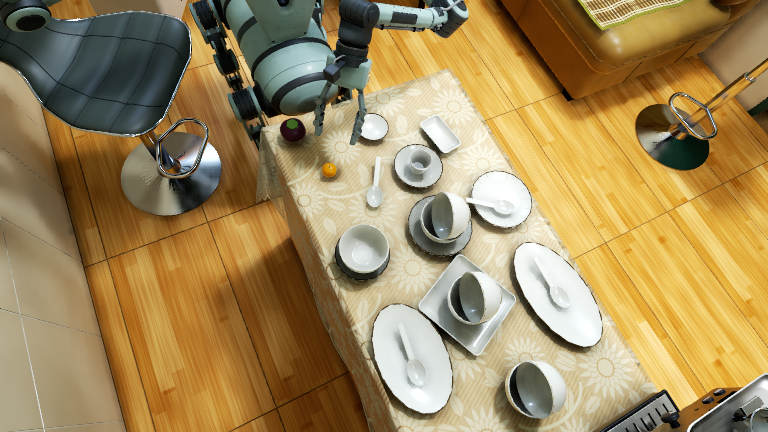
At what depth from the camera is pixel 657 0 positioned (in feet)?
6.106

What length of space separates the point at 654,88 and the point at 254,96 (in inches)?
80.96

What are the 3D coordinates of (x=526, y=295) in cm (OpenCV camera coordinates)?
(31.1, 17.4, 95.8)

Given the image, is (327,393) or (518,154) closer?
(327,393)

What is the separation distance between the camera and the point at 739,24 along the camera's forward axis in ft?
7.156

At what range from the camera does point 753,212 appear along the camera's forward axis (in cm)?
204.8

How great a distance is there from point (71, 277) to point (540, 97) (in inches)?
82.52

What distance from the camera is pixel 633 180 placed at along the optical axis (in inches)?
80.13

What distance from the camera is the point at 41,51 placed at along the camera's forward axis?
1159 millimetres

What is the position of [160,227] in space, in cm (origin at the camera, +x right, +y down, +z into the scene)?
(-85.6, 4.4, 168.2)

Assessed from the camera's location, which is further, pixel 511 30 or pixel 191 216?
pixel 511 30

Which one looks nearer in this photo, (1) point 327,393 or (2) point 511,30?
(1) point 327,393

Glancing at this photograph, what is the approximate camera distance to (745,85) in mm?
1773

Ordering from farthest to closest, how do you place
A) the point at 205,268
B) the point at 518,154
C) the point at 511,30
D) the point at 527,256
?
1. the point at 511,30
2. the point at 518,154
3. the point at 205,268
4. the point at 527,256

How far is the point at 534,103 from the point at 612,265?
84.2 centimetres

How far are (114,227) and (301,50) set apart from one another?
1.011 metres

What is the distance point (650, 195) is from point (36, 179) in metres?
2.467

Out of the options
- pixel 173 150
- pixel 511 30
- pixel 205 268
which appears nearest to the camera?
pixel 205 268

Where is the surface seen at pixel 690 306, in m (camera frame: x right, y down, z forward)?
(1.274, 0.376, 1.825)

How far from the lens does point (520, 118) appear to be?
209.4 cm

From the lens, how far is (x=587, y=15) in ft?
5.937

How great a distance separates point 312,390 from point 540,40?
1894mm

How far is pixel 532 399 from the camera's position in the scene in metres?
0.860
